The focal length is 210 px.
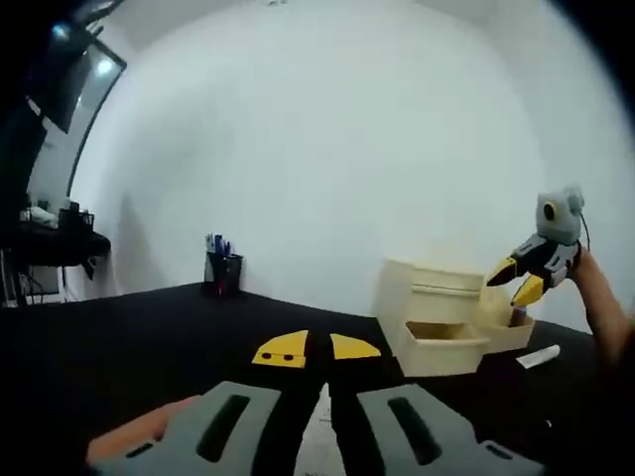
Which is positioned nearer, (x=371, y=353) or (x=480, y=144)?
(x=371, y=353)

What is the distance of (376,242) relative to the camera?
1.645 ft

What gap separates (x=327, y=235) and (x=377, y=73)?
0.571 meters

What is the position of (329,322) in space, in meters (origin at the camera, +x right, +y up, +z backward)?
(0.017, -0.178, -0.418)

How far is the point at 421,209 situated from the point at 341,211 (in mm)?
206

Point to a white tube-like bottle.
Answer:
(537, 357)

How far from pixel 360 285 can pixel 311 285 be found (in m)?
0.123

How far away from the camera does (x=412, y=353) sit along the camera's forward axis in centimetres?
22.2

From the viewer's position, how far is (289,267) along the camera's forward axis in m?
0.521

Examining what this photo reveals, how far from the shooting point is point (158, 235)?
1.877 feet

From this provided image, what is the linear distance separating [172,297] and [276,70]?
773 millimetres

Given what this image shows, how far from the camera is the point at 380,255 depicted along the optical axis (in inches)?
19.65

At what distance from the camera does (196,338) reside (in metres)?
0.223

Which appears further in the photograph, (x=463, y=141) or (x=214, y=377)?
(x=463, y=141)

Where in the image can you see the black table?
(119, 337)

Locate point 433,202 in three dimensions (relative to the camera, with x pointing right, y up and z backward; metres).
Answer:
(0.290, 0.093, -0.489)

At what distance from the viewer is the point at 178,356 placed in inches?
6.61

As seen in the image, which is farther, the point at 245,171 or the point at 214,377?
the point at 245,171

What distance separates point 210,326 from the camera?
10.75 inches
